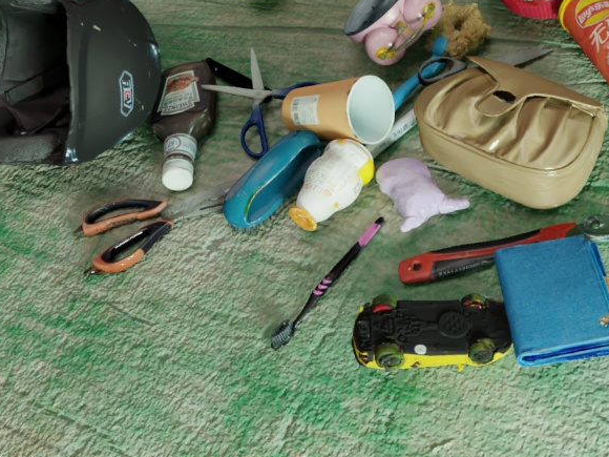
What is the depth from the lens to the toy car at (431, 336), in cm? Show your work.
Edge pixels: (352, 332), (511, 331)
Physical span parallel to the image plane: about 14.9 cm
Span in pixels = sqrt((511 - 352)^2 + (332 - 331)^2) = 159 px
Focal length: about 960 px
Distance from the camera = focal length * physical span / span in pixels = 960 * 14.9 / 159 = 90.0 cm
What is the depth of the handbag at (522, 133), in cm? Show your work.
Edge pixels: (419, 93), (593, 170)
Physical span parallel to the image plane: about 20.5 cm
Span in pixels = sqrt((593 - 419)^2 + (170 - 93)^2) = 190 px
Distance from the camera = focal length * physical span / span in pixels = 960 * 20.5 / 190 = 103.6 cm
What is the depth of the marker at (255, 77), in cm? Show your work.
Edge pixels: (203, 88), (253, 51)
Physical span parallel to the image plane: about 8.2 cm
Span in pixels = sqrt((253 - 203)^2 + (88 - 51)^2) = 62 px
Distance from the camera = focal length * physical span / span in pixels = 960 * 8.2 / 62 = 127.0 cm
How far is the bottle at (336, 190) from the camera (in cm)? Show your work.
Edge pixels: (363, 144), (297, 225)
Physical span parallel to the image plane: about 11.5 cm
Span in pixels = sqrt((363 - 297)^2 + (225 - 144)^2) = 104 px
Distance from the camera = focal length * physical span / span in pixels = 960 * 11.5 / 104 = 106.2 cm
